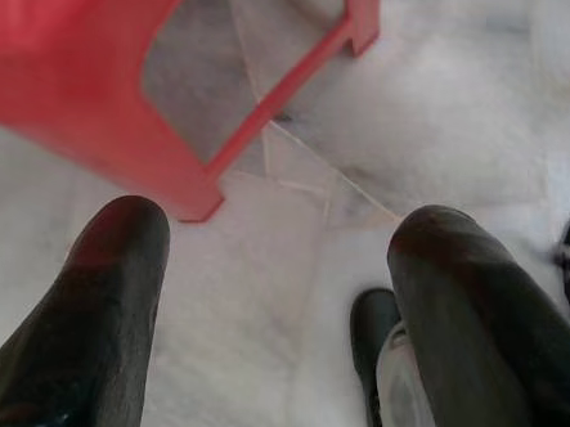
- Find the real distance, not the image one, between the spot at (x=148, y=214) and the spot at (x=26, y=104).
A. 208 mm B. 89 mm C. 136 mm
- C
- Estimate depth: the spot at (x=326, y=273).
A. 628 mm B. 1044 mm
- A
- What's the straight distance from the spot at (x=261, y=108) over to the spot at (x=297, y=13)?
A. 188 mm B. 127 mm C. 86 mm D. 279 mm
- A
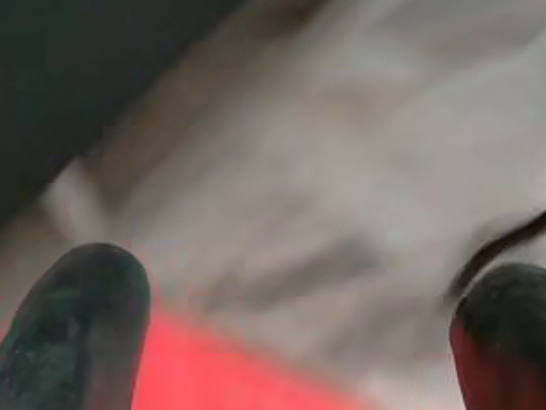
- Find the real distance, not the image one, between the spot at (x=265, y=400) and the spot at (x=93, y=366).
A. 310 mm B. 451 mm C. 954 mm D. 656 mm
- A
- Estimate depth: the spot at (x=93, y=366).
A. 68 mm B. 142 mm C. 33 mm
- A
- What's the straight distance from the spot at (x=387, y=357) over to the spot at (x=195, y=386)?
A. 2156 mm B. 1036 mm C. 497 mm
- C
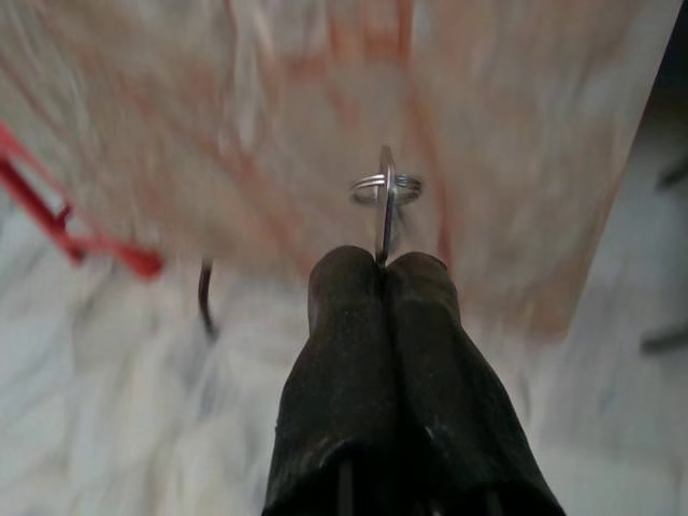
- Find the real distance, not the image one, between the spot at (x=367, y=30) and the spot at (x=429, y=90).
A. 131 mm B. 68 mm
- B
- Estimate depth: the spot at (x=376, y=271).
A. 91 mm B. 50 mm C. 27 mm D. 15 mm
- A
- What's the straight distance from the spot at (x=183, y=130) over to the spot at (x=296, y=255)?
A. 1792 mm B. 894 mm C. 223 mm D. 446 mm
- C
